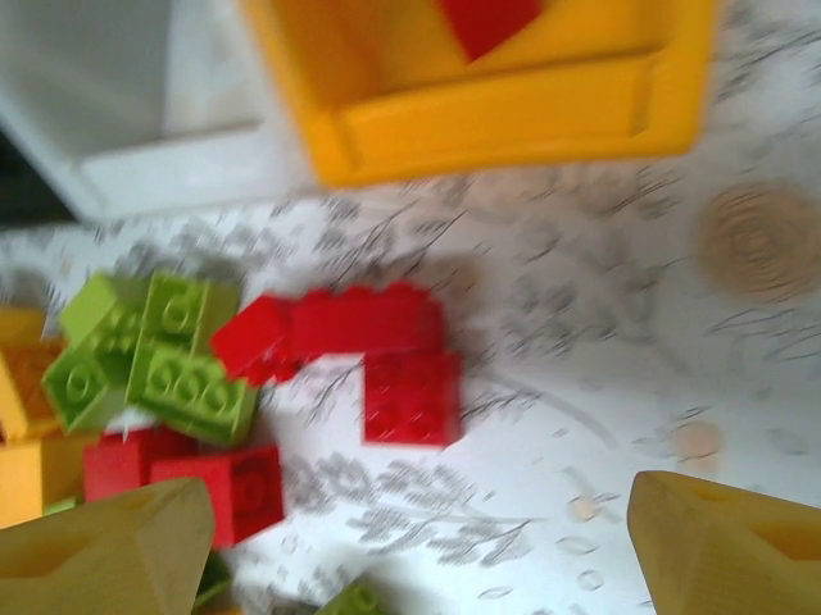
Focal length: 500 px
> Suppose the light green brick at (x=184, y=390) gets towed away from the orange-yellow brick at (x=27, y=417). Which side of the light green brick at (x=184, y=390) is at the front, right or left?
right
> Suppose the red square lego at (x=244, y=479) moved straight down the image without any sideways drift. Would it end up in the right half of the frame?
no
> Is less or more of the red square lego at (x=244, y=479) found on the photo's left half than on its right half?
more
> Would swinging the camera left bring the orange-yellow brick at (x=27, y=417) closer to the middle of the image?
yes
